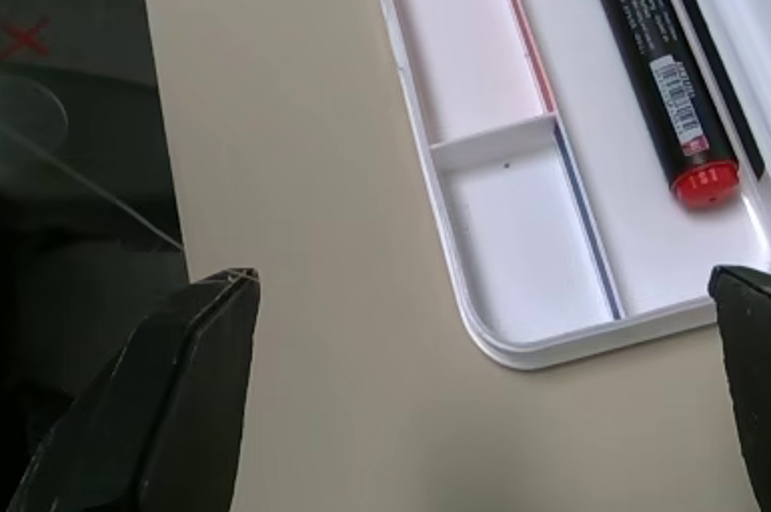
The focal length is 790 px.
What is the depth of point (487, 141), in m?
0.22
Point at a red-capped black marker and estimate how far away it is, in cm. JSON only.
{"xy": [697, 157], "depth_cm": 20.6}
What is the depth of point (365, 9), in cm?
25.0
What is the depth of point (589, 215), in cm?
20.7
